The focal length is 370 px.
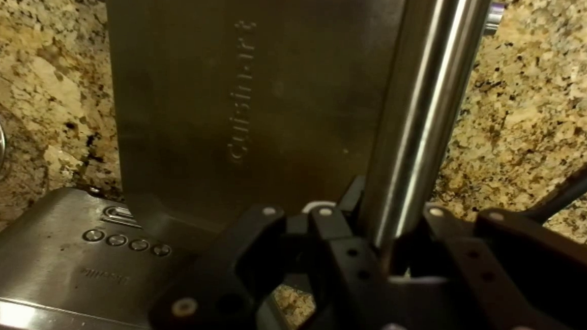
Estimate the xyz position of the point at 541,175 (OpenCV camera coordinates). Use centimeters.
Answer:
(30.7, 1.3, 45.5)

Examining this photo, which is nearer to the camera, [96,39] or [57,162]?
[96,39]

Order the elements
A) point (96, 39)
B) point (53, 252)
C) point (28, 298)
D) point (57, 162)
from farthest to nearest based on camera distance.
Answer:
point (57, 162)
point (96, 39)
point (53, 252)
point (28, 298)

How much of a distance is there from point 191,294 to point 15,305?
1.030 feet

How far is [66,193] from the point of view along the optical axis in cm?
45.4

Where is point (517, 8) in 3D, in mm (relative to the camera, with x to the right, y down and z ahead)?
(230, -161, 380)

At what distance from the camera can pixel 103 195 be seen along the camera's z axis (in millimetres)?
482

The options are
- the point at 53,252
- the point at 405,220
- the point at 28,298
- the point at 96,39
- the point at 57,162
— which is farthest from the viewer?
the point at 57,162

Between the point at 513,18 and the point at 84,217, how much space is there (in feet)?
1.667

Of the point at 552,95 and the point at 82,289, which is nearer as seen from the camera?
the point at 82,289

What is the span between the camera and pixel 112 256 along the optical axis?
0.378 metres

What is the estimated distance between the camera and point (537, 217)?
46.8 cm

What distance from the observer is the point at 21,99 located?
43.4cm

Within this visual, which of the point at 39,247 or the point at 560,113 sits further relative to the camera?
the point at 560,113

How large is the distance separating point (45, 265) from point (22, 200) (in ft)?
0.614

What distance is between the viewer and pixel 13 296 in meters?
0.319

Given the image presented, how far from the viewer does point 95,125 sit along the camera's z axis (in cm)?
44.3

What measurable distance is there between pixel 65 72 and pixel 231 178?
0.261m

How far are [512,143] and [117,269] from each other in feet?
1.498

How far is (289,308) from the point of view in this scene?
1.818 feet

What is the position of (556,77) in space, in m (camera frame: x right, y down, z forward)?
(0.291, -0.097, 0.406)

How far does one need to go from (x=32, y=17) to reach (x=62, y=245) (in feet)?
0.785

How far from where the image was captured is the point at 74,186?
0.478 metres
